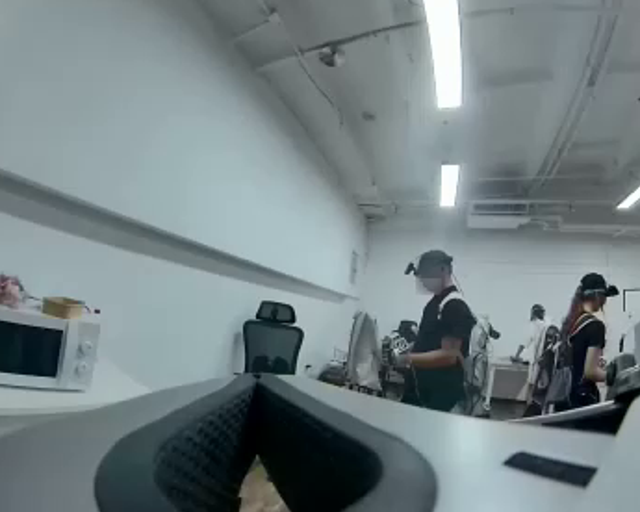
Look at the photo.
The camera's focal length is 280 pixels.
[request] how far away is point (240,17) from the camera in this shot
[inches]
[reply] 63.7in
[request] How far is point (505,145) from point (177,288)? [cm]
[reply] 395.5cm
